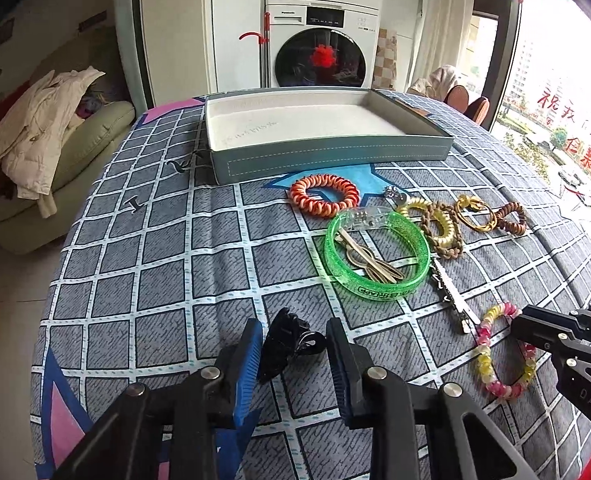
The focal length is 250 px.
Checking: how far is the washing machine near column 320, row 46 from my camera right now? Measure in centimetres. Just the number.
103.2
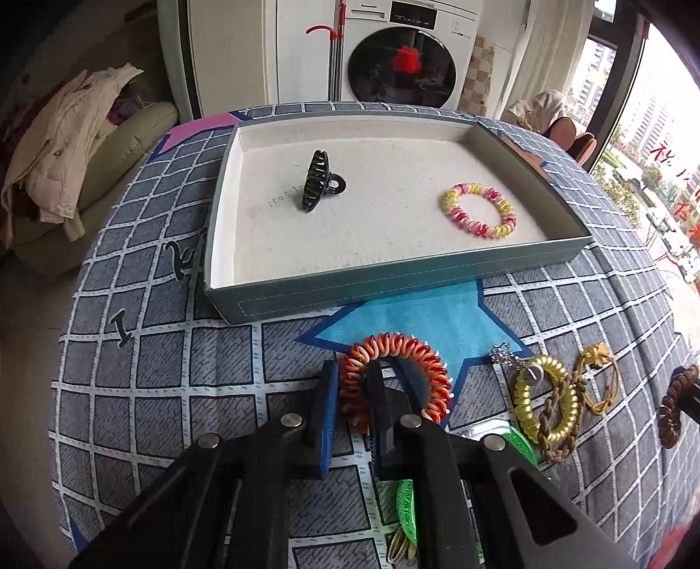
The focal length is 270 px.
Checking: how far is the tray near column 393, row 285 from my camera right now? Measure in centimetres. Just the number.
14.4
